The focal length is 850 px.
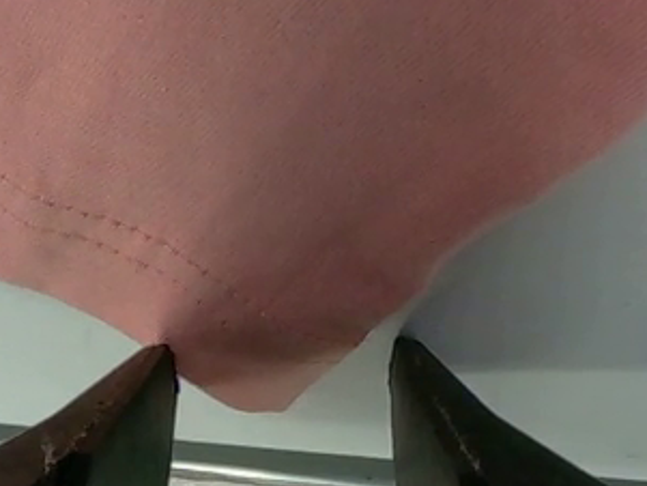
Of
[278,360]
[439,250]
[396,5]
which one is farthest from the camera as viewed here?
[278,360]

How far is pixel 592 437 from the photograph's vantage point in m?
0.15

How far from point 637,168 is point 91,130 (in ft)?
0.23

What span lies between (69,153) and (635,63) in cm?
7.4

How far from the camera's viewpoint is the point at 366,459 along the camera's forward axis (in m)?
0.17

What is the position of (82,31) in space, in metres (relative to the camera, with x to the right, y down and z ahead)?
(-0.029, -0.026, 0.102)

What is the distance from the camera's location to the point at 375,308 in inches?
5.24

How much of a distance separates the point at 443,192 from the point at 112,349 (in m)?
0.07

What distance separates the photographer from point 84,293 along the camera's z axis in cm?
13.9

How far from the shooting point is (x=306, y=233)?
12.1 centimetres

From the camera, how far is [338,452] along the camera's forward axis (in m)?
0.17

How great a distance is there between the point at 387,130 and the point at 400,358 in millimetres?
46

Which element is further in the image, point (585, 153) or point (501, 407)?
point (501, 407)

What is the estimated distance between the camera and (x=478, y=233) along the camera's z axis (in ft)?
0.39

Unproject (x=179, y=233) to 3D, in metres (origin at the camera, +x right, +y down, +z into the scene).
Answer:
(-0.021, -0.001, 0.125)

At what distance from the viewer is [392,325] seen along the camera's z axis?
13.9 centimetres

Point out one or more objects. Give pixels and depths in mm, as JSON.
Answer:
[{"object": "metal strip", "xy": [265, 469], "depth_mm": 182}]

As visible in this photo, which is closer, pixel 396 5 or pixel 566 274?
pixel 396 5
